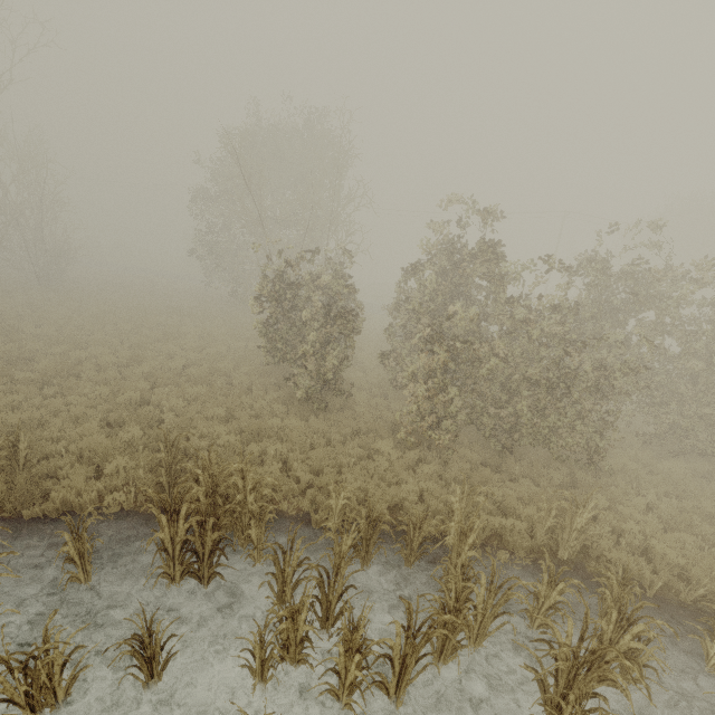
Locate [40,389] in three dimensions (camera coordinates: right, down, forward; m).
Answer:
(-9.84, 0.99, 11.11)

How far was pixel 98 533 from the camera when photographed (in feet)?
21.2

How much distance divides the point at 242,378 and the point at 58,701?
9.29m

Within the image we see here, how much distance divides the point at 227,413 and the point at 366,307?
82.6ft

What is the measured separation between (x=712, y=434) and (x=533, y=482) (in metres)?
6.51

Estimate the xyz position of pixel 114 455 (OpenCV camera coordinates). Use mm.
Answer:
(-5392, 2169, 7934)

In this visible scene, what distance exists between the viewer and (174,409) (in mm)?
10680

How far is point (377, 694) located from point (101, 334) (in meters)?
17.0

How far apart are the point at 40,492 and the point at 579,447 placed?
474 inches

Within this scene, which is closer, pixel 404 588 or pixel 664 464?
pixel 404 588

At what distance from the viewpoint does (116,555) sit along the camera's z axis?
241 inches

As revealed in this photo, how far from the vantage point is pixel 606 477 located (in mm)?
10211

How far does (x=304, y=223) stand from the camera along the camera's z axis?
17.0 meters

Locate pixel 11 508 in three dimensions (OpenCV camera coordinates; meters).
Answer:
(-6.19, 2.71, 6.40)

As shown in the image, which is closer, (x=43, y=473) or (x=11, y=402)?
(x=43, y=473)

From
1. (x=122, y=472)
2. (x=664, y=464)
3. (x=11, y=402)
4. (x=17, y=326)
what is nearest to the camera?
(x=122, y=472)

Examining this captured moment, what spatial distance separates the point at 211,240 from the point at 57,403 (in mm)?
17064

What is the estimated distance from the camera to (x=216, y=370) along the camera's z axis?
13773mm

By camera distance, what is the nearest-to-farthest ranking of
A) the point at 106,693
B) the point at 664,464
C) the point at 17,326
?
1. the point at 106,693
2. the point at 664,464
3. the point at 17,326

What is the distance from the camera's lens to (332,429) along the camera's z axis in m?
10.5

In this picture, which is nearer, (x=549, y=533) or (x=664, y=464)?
(x=549, y=533)

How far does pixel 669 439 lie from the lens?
37.7ft

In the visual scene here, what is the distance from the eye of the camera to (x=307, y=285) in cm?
1235
